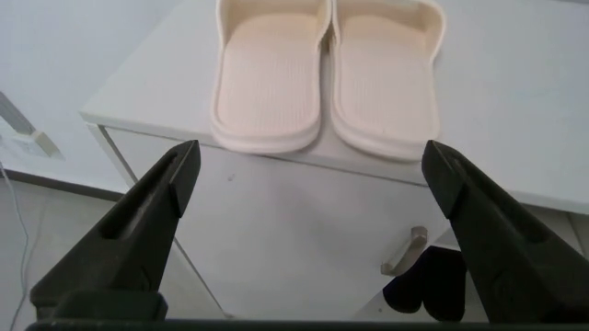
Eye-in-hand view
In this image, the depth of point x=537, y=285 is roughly 0.068 m.
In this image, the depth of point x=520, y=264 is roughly 0.074 m.
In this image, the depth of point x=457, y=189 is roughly 0.100 m.
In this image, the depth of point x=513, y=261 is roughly 0.076 m.
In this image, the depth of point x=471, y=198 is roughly 0.095 m.
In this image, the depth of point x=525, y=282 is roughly 0.072 m.
